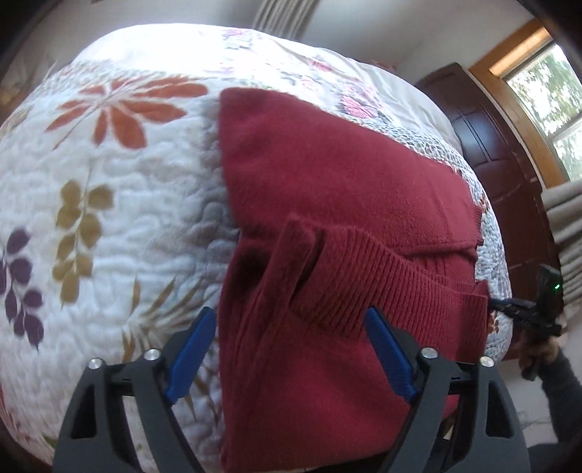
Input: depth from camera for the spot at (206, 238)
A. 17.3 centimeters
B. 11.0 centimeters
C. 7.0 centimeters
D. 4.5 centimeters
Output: A
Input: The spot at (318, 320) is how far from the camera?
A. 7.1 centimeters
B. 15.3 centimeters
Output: B
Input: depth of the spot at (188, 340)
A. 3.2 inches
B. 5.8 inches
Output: A
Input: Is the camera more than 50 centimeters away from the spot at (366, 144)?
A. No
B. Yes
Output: A
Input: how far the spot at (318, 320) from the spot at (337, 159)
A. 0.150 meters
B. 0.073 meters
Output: A
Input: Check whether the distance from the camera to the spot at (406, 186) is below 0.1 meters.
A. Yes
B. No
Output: B
